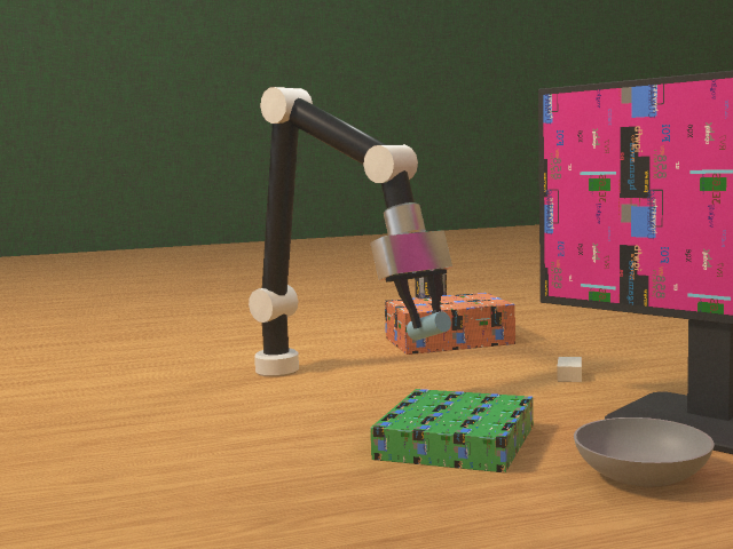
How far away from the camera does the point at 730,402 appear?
105.2cm

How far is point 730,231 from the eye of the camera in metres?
1.01

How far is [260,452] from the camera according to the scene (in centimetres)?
104.8

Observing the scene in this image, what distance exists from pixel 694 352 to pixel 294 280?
1.60 metres

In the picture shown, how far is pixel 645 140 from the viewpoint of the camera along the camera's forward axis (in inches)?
42.34

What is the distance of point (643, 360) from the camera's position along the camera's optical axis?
1.41 m

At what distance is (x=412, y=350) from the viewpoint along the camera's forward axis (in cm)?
152.8

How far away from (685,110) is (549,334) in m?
0.70

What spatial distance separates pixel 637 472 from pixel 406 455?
270mm

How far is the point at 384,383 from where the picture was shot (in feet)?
4.39

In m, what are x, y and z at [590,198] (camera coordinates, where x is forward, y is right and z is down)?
(1.144, 0.312, -0.106)

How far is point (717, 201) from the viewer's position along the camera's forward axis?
3.338 feet

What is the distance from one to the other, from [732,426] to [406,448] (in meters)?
0.42

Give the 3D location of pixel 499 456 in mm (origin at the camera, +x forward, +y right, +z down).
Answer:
(941, 152, 208)

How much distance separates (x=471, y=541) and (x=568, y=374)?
57.2 cm

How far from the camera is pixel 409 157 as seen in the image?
1.26 m

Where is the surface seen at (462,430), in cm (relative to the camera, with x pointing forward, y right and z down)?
(96.8, 11.2, 18.3)

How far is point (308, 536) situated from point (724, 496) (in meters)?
0.43
